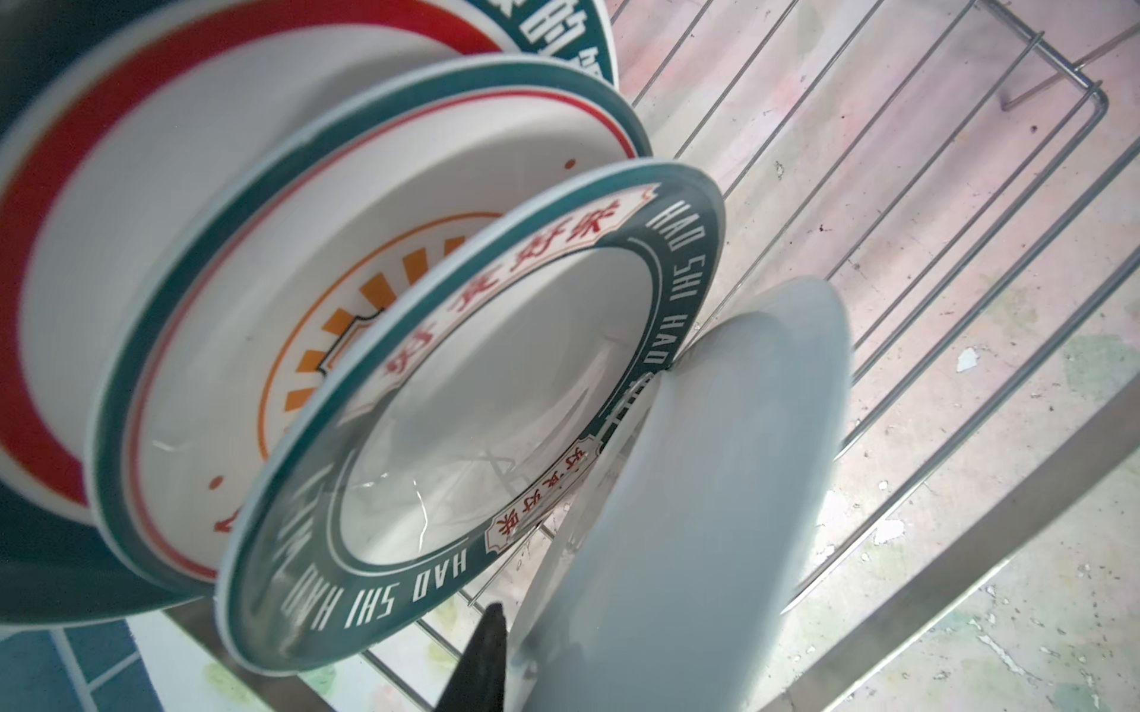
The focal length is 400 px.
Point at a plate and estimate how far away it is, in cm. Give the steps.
Pixel: (389, 181)
Opposite edges: (95, 512), (550, 60)
Span in pixels = √((550 − 95)² + (512 − 60)²) = 641 px
True span ≈ 12.5 cm
Depth = focal length × true span ÷ span in pixels = 400 × 12.5 ÷ 641 = 7.8 cm
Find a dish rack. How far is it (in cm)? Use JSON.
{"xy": [742, 156], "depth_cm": 21.0}
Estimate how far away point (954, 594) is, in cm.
22.2
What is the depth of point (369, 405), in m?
0.078
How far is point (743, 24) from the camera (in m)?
0.202
